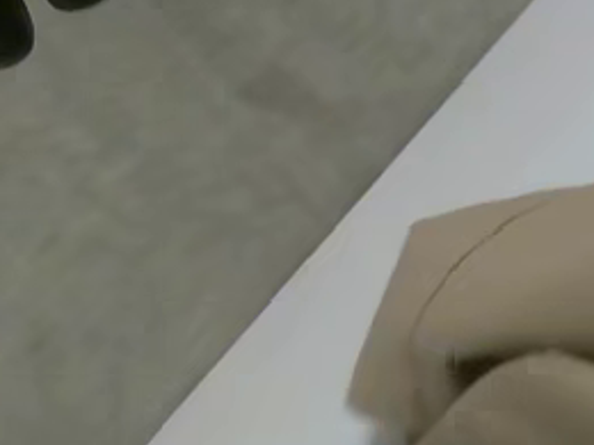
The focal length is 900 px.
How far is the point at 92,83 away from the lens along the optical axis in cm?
60.0

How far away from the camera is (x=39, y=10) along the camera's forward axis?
0.59 meters

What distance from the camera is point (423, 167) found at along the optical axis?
63.7 cm

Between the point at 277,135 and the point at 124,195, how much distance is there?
0.390 feet

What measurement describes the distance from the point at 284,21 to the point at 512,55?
17.5 cm

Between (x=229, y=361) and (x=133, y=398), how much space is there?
70 millimetres

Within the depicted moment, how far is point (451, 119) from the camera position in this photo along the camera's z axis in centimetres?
66.6

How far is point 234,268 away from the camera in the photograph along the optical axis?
0.64m

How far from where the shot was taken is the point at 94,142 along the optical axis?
603mm

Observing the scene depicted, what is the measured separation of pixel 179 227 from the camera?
627 mm

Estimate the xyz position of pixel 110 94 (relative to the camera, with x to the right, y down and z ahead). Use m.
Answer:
(-0.125, -0.087, 0.605)

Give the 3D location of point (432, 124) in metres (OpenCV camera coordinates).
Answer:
(0.104, -0.075, 0.682)

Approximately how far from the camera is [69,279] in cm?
60.1

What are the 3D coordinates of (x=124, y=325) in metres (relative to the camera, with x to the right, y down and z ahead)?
(-0.117, 0.070, 0.616)

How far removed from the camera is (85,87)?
598 mm

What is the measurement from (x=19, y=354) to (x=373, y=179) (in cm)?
28.2

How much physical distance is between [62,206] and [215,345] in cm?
14.5
